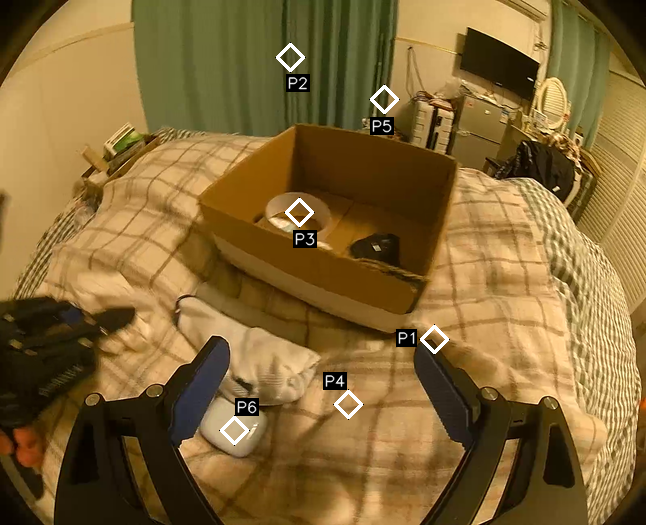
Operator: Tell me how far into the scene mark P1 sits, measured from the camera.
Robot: 18.6 centimetres
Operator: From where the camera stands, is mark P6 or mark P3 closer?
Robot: Mark P6
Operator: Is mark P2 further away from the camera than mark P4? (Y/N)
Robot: Y
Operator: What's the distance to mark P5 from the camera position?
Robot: 173.8 centimetres
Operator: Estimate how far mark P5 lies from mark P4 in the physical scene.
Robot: 228.8 centimetres
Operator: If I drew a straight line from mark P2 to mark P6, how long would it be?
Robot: 241.5 centimetres
